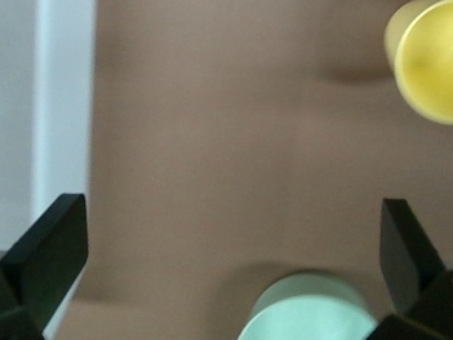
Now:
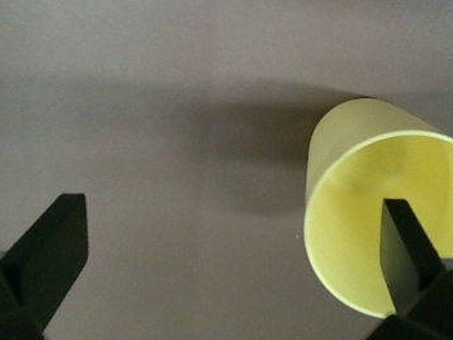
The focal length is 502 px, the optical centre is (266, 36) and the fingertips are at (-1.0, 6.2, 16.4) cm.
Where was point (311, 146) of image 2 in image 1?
[385, 40]
